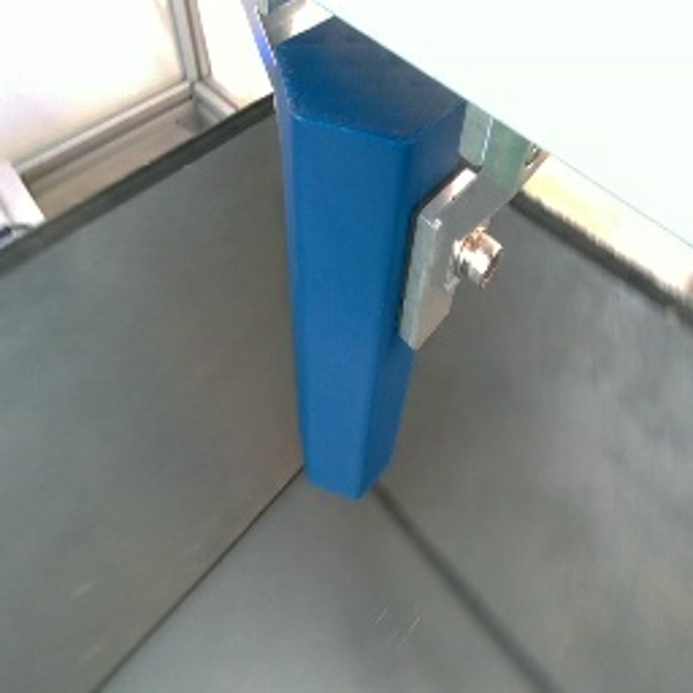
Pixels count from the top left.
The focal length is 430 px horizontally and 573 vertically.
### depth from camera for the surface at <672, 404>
0.264 metres

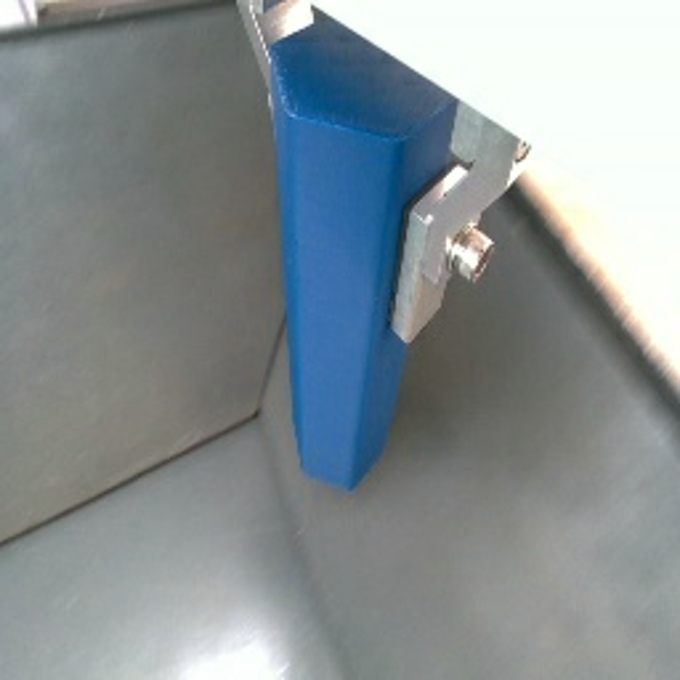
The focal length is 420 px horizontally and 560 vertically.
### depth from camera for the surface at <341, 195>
0.108 metres

